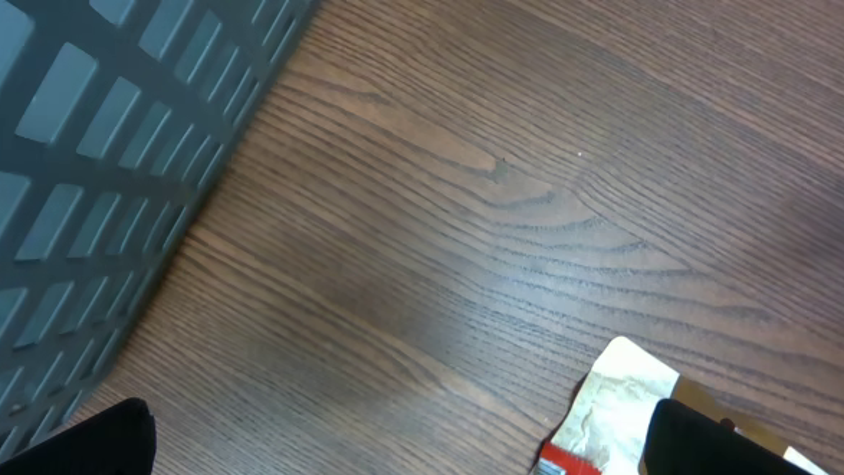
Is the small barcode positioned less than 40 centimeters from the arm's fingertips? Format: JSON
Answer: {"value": true}
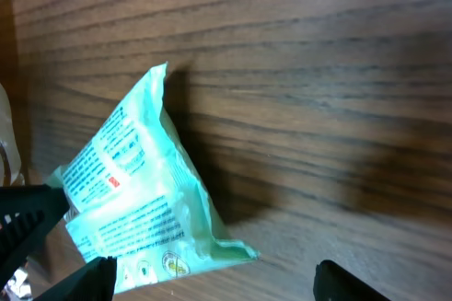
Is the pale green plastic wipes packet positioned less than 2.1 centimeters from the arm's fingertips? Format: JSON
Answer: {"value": false}
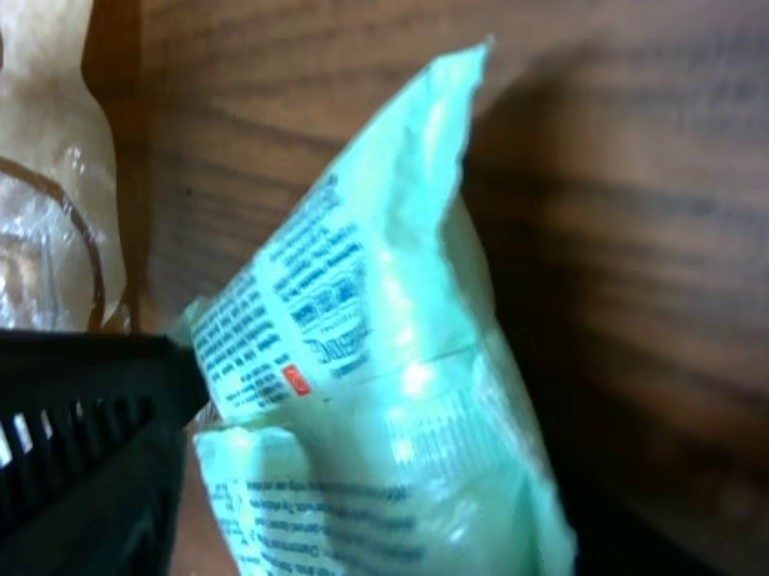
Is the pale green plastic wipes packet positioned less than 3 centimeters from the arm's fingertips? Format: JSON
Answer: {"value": true}
